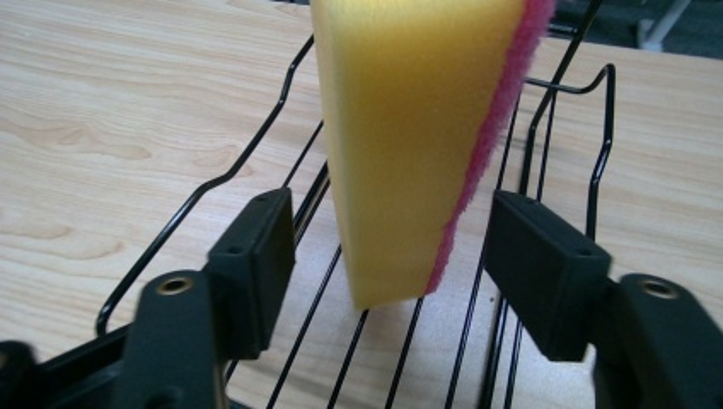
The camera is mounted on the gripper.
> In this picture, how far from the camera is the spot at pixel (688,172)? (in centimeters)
20.4 centimeters.
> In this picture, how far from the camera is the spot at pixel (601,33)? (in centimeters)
135.3 centimeters.
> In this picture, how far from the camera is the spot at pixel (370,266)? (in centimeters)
10.7 centimeters.
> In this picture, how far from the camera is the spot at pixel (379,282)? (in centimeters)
11.5 centimeters.
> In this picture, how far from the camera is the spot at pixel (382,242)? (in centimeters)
9.6 centimeters.
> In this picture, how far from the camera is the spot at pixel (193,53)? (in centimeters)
27.6 centimeters.
